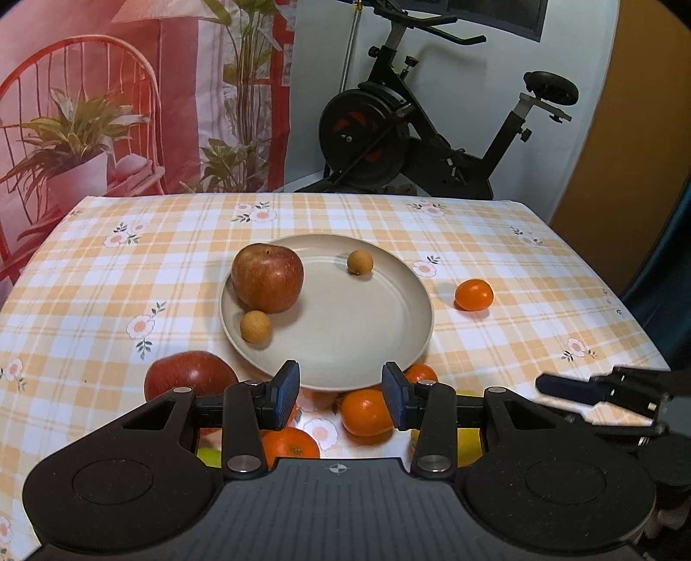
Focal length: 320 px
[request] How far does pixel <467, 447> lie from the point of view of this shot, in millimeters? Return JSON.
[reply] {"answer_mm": 176}
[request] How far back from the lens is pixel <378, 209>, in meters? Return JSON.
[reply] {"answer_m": 0.479}
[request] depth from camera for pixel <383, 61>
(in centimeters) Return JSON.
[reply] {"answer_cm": 105.8}
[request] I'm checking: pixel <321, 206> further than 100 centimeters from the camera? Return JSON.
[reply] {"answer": false}
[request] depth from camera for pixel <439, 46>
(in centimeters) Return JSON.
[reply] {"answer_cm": 110.3}
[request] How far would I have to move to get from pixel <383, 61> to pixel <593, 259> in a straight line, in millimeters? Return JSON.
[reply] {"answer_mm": 1065}
